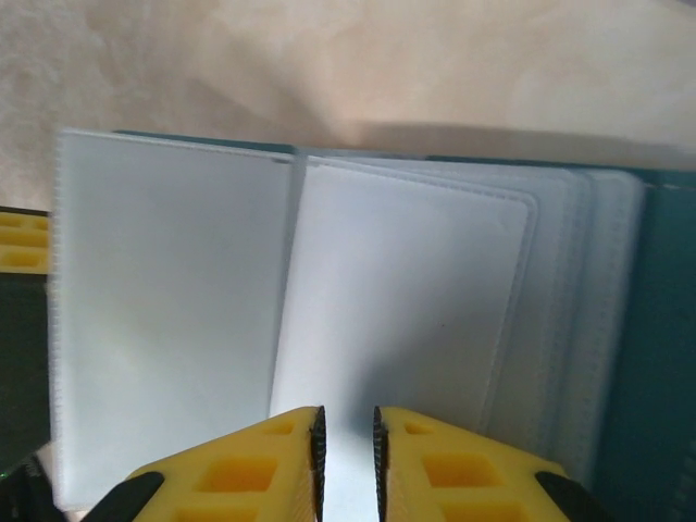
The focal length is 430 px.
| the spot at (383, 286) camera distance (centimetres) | 9.8 |
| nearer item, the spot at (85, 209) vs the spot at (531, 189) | spot at (531, 189) |
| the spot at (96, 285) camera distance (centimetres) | 10.1 |
